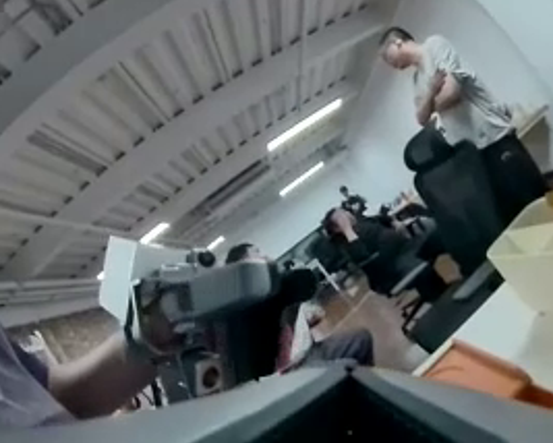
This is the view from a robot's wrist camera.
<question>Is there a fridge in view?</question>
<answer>Nope</answer>
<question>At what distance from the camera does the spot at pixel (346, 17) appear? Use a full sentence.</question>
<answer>Looking through the camera, the spot at pixel (346, 17) is about 306 centimeters away.</answer>
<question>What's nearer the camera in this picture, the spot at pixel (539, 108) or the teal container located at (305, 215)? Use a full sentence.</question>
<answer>This photo doesn't show any teal container.</answer>
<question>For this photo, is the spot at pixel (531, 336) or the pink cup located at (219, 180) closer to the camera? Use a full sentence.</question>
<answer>There isn't a pink cup in this view.</answer>
